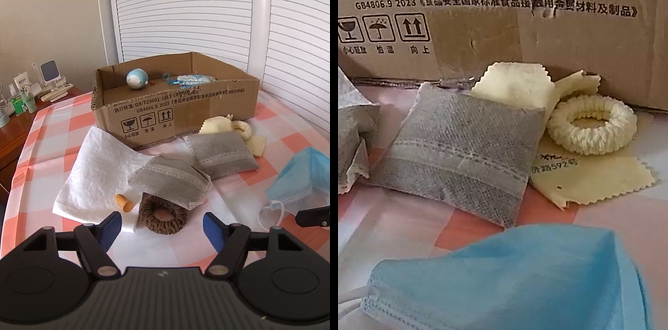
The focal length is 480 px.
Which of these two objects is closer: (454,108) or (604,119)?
(454,108)

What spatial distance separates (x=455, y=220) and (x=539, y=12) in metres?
0.11

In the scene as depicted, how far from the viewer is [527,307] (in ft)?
0.47

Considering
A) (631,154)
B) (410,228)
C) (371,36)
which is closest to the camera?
(410,228)

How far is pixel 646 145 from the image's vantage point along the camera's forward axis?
238mm

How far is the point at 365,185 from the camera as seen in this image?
238 millimetres

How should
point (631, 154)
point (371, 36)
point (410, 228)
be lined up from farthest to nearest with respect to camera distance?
1. point (371, 36)
2. point (631, 154)
3. point (410, 228)

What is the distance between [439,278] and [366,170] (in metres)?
0.09

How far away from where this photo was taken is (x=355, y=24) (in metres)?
0.28

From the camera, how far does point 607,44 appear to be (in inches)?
9.23

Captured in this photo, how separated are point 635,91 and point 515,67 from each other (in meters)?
0.07

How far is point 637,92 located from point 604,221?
8.2 cm

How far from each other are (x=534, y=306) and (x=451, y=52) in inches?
6.92

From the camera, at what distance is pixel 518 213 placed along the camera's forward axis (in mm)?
215

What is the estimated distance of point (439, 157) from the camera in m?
0.22

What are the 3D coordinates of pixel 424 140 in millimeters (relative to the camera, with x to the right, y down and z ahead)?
(-37, -12, 225)

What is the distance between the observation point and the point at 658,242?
19.3cm

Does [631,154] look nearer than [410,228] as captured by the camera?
No

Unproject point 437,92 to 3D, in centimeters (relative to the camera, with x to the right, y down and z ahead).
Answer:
(-3.4, -3.8, 24.3)

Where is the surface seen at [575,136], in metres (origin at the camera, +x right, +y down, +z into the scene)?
(0.035, -0.014, 0.230)

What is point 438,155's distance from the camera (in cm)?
21.8

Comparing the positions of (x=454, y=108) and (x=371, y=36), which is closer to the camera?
(x=454, y=108)

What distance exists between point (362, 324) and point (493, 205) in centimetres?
7.6
